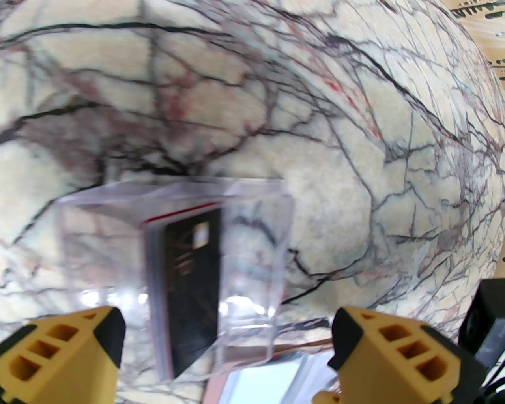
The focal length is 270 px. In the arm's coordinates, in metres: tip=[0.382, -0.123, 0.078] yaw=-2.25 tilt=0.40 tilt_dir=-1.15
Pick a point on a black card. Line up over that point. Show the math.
Black card: at (191, 239)
Spot straight below the gripper: (204, 285)
Gap right in the image ≈ -0.006 m
Gap up in the image ≈ 0.025 m
Image right, in the arm's axes = (cos(yaw), sin(yaw)) = (cos(-2.25), sin(-2.25)) = (-0.628, -0.778)
Image up, in the arm's axes = (-sin(yaw), cos(yaw)) = (0.778, -0.628)
Move = gap right × image right + gap up × image up = -0.006 × (-0.628, -0.778) + 0.025 × (0.778, -0.628) = (0.023, -0.011) m
Goal = tip + move = (0.382, -0.123) + (0.023, -0.011) = (0.405, -0.134) m
Length of the move = √(0.023² + (-0.011)²) = 0.025 m
Lined up before moving (within 0.02 m)? 0.025 ≥ 0.02, so no
